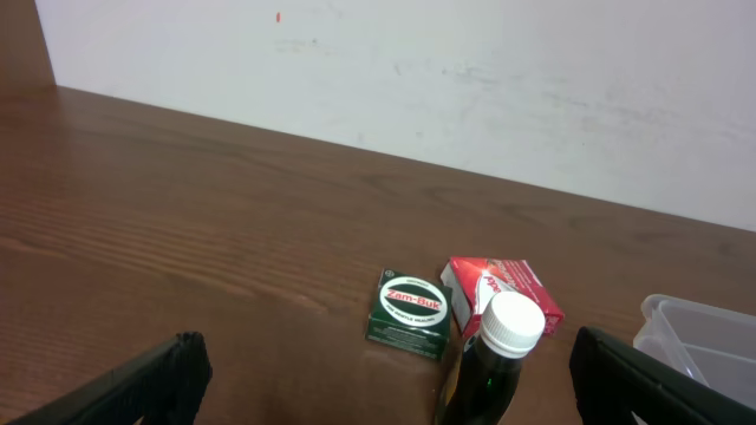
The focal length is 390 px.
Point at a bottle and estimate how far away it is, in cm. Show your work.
Location: (476, 393)
Opposite edges: (462, 351), (518, 380)
Size in the image = √((518 - 462)² + (380 - 351)²) = 63 px
True size ≈ 3.2 cm
Depth = focal length · true size / size in the image = 390 · 3.2 / 63 = 19.8 cm
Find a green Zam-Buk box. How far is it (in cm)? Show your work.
Location: (410, 313)
Opposite edges: (374, 303), (449, 325)
Size in the image = √((449 - 374)² + (325 - 303)²) = 78 px
True size ≈ 6.0 cm
Depth = focal length · true size / size in the image = 390 · 6.0 / 78 = 30.0 cm
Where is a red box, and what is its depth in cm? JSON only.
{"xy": [476, 276], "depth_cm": 33.5}
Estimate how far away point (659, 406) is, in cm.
6.5
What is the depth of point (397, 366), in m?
0.285
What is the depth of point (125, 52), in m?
0.563
